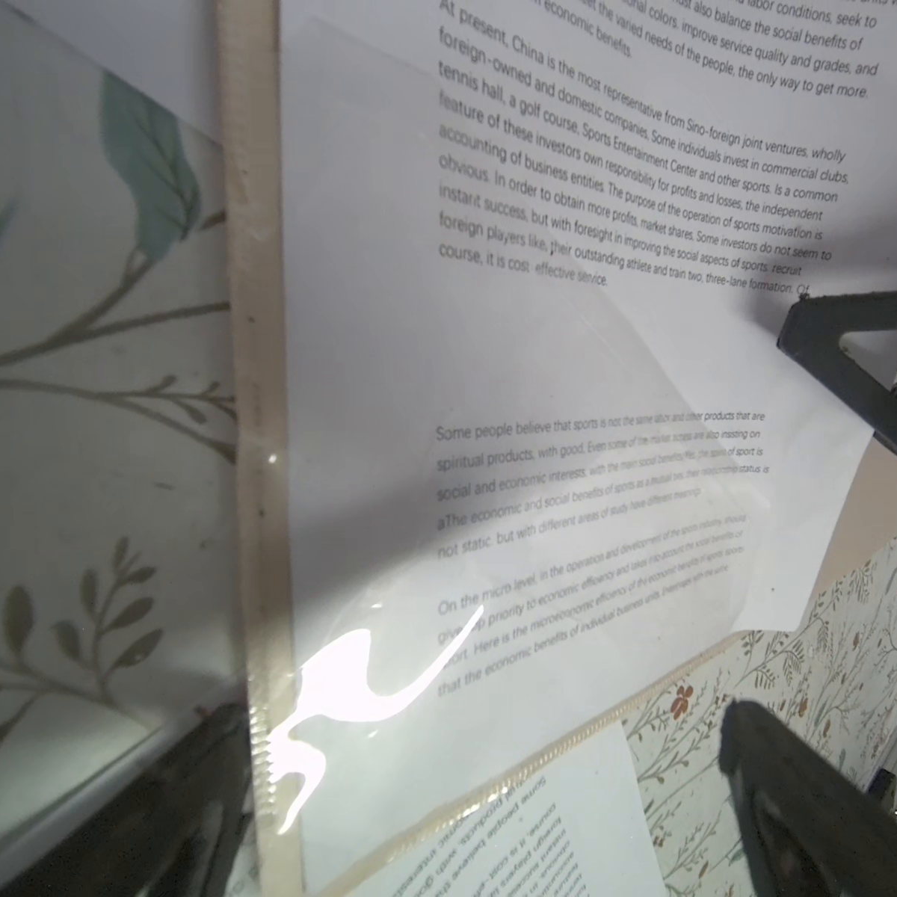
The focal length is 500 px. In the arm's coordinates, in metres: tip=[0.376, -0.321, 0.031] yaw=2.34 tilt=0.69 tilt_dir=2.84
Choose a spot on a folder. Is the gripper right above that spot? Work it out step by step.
Folder: pixel (259, 389)
Where the gripper would land: (415, 659)
Gap right in the picture ≈ -0.030 m
Gap up in the picture ≈ 0.060 m
Picture right, in the arm's axes = (cos(yaw), sin(yaw)) = (cos(2.34), sin(2.34)) = (-0.696, 0.718)
Picture up, in the arm's axes = (-sin(yaw), cos(yaw)) = (-0.718, -0.696)
Move = gap right × picture right + gap up × picture up = -0.030 × (-0.696, 0.718) + 0.060 × (-0.718, -0.696) = (-0.022, -0.063) m
Target = tip + move = (0.376, -0.321) + (-0.022, -0.063) = (0.354, -0.384) m
Length of the move = √((-0.022)² + (-0.063)²) = 0.067 m
Lined up (within 0.02 m)? 0.067 ≥ 0.02, so no
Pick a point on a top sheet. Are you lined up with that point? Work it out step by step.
Top sheet: pixel (519, 350)
Where the gripper would land: (415, 659)
Gap right in the picture ≈ 0.030 m
Gap up in the picture ≈ 0.067 m
Picture right, in the arm's axes = (cos(yaw), sin(yaw)) = (cos(2.34), sin(2.34)) = (-0.696, 0.718)
Picture up, in the arm's axes = (-sin(yaw), cos(yaw)) = (-0.718, -0.696)
Move = gap right × picture right + gap up × picture up = 0.030 × (-0.696, 0.718) + 0.067 × (-0.718, -0.696) = (-0.069, -0.025) m
Target = tip + move = (0.376, -0.321) + (-0.069, -0.025) = (0.307, -0.346) m
Length of the move = √((-0.069)² + (-0.025)²) = 0.073 m
Lined up (within 0.02 m)? 0.073 ≥ 0.02, so no
